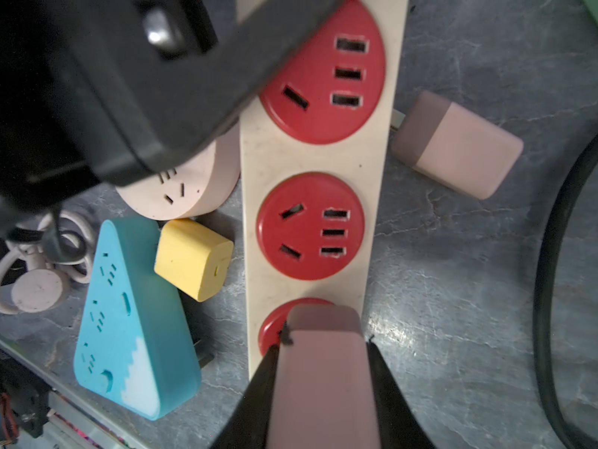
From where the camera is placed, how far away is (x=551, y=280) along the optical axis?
11.6cm

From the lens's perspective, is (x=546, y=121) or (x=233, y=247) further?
(x=233, y=247)

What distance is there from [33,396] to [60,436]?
0.055m

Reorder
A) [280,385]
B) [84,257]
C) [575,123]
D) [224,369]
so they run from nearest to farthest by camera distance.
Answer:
[280,385] → [575,123] → [224,369] → [84,257]

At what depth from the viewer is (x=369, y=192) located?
7.9 centimetres

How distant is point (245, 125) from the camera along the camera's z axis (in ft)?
0.230

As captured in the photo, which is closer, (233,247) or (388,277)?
(388,277)

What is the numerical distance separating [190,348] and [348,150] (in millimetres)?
188

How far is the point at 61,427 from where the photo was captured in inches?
12.96

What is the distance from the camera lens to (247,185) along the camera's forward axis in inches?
3.00

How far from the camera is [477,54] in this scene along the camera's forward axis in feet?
0.398

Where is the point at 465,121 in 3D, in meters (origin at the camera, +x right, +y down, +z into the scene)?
(0.067, -0.038, 0.094)

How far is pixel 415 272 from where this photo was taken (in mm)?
149

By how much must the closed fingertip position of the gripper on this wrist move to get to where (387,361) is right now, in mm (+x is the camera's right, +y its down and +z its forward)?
(51, 35, 67)

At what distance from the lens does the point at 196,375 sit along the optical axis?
19.2 cm

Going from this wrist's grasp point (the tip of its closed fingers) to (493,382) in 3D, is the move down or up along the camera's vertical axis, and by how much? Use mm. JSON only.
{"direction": "down", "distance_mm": 38}

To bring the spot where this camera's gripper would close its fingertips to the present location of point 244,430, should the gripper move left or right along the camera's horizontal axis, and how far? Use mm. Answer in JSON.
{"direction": "left", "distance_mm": 21}

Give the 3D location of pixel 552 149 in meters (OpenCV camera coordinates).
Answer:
(0.127, -0.035, 0.115)

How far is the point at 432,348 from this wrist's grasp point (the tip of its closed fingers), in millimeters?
96

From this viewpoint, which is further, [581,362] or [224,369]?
[224,369]

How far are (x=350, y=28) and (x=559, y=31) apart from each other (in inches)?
4.93

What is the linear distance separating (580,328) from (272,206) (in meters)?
0.171

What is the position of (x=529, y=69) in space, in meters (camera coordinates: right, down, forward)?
(0.115, -0.072, 0.114)

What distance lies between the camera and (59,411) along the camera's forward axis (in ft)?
1.073

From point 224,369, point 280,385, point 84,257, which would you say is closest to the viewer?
point 280,385

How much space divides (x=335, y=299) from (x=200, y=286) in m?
0.119

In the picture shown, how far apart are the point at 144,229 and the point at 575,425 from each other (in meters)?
0.296
